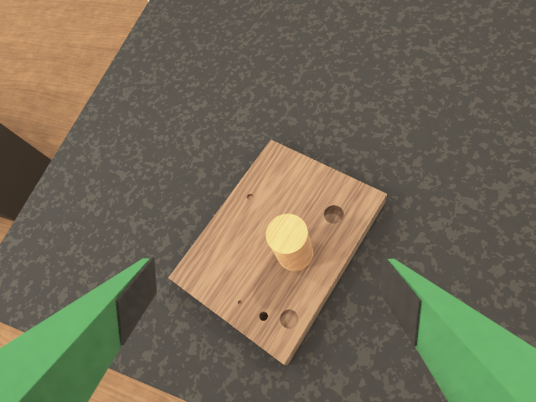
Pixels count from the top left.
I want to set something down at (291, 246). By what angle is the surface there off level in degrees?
1
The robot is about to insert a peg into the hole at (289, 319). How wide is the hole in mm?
19
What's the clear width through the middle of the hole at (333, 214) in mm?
22
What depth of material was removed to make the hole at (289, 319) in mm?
5
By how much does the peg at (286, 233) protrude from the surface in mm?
63
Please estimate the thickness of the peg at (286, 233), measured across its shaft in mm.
39
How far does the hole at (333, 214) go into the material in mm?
11
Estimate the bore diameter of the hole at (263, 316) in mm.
9
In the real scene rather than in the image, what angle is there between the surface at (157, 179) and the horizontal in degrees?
0
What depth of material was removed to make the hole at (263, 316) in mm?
18
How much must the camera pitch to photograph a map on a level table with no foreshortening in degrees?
28
